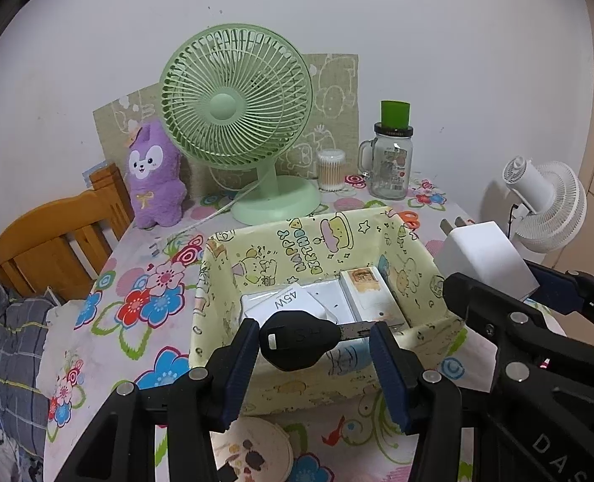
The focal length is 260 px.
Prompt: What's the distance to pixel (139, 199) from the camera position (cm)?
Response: 44.4 cm

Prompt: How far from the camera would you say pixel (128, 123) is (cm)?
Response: 44.0 cm

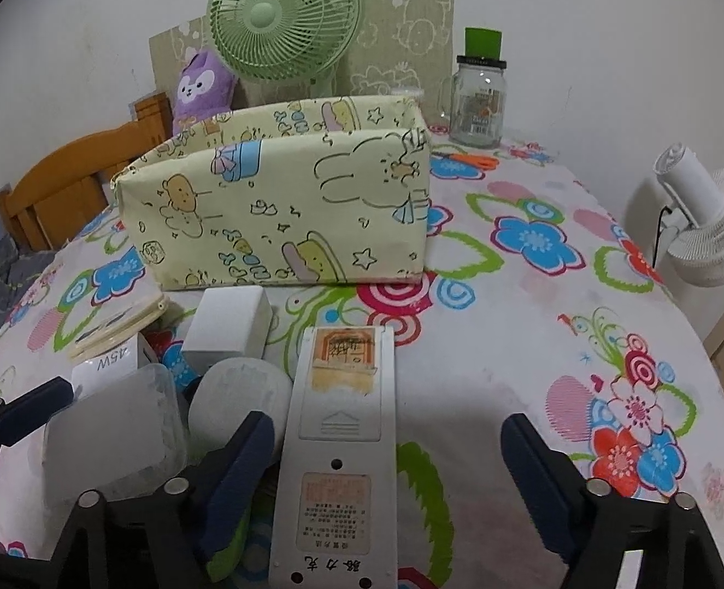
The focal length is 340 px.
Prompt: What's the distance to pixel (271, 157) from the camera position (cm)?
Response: 15.3 cm

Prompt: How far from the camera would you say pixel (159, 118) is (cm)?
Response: 53.3 cm

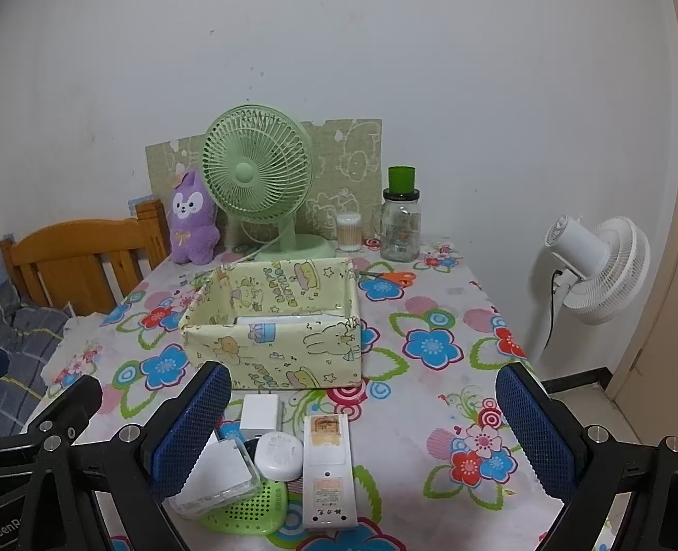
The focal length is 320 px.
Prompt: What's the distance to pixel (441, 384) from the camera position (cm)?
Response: 34.8 cm

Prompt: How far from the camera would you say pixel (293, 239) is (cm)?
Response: 66.2 cm

